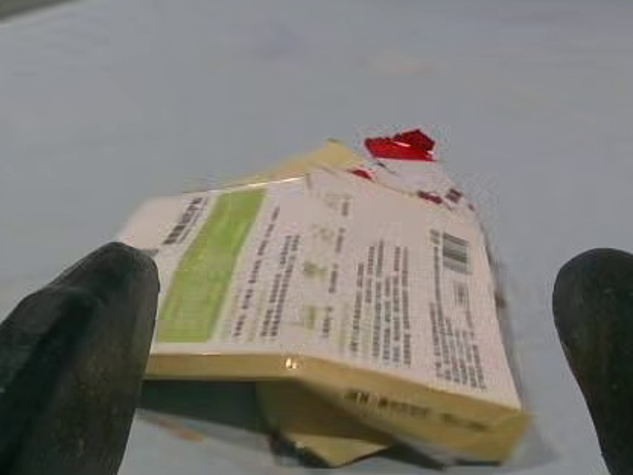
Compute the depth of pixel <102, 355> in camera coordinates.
7.5cm
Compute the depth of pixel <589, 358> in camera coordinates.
9.3cm
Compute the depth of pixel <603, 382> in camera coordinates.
8.9cm
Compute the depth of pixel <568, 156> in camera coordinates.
35.7cm
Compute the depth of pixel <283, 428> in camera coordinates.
18.3cm
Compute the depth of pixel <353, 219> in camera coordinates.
24.0cm
